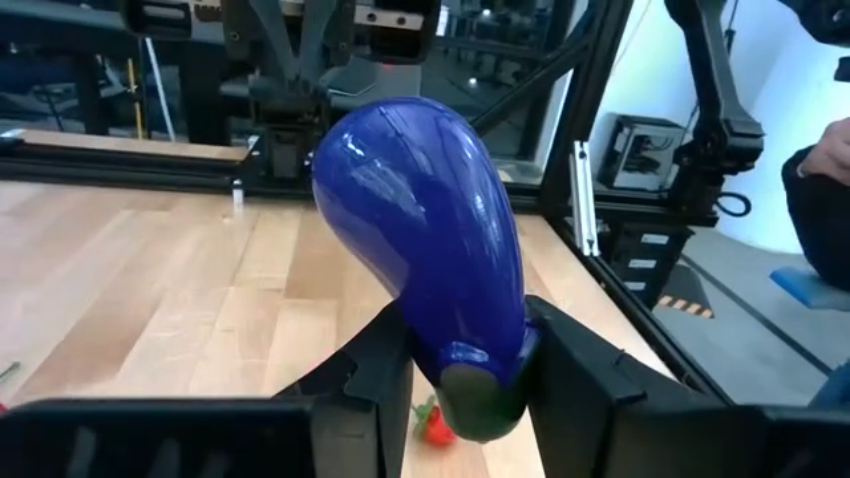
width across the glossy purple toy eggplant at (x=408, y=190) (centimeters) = 3
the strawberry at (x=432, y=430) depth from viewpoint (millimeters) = 262
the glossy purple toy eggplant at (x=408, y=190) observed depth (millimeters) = 81
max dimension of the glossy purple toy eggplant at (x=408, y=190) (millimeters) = 63
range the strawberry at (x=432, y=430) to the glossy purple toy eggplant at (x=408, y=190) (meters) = 0.22
